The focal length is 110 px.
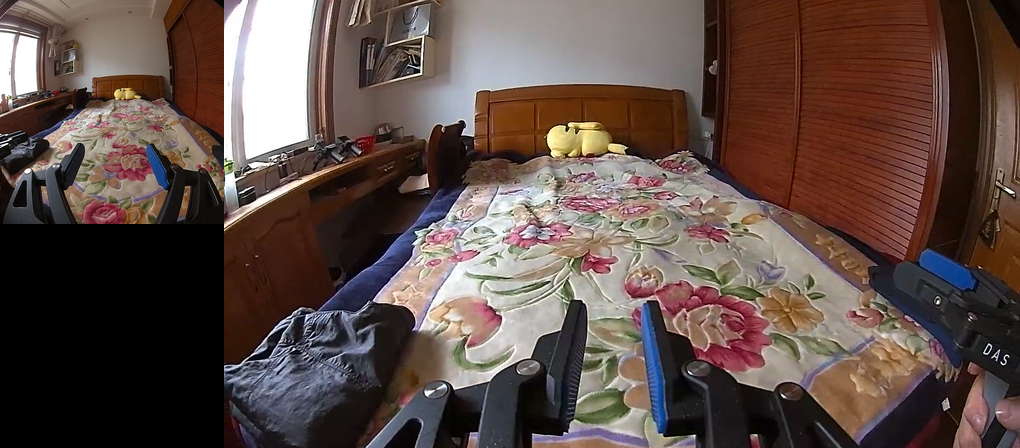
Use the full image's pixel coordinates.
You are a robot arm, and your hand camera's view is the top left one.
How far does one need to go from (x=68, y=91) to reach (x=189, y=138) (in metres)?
2.313

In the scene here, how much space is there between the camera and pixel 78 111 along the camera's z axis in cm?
134.0

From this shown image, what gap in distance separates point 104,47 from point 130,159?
7.006 feet

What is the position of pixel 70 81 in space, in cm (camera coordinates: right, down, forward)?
(-91.6, -66.5, 217.3)

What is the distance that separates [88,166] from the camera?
371 mm

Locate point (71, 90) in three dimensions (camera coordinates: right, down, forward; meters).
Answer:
(-0.900, -0.470, 2.223)

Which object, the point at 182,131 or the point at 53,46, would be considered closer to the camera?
the point at 182,131

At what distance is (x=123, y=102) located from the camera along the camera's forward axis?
5.311 ft

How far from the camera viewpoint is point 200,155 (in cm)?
33.8

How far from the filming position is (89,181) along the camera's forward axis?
291mm

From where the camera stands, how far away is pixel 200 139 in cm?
44.0

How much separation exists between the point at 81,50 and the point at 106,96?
117.1 cm

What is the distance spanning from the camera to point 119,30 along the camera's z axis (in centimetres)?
176.3

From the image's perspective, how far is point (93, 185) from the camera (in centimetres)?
27.2

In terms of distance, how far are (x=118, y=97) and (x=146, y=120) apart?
0.967m

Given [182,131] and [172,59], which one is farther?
[172,59]

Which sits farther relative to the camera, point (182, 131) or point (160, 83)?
point (160, 83)

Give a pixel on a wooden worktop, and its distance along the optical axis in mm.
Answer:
(30,105), 1034 mm
